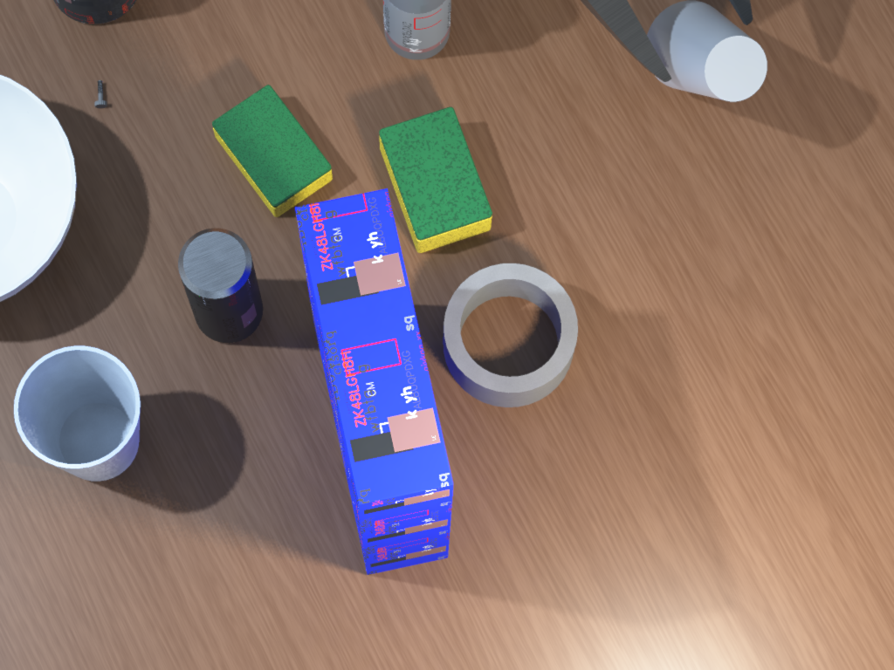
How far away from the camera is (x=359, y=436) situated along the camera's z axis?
151.3 centimetres

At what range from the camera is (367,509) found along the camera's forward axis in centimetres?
152.6

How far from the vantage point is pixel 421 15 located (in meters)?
1.79

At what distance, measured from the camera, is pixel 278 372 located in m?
1.81

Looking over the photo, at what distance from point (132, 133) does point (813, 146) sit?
0.54 m

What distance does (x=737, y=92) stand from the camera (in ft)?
5.74

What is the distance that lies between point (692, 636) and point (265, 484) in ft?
1.11

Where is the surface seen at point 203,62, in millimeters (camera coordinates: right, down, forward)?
(-193, -216, 1878)

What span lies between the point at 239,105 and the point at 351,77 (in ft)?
0.32

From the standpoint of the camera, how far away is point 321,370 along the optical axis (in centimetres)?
181.5

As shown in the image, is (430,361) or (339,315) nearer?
(339,315)

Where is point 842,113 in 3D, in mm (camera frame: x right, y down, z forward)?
(313, -175, 1873)

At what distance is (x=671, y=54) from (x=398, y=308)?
0.38 meters

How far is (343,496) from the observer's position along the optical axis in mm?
1790

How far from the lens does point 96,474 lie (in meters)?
1.74

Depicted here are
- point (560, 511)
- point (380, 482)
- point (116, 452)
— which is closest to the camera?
point (380, 482)

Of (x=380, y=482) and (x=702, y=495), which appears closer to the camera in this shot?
(x=380, y=482)
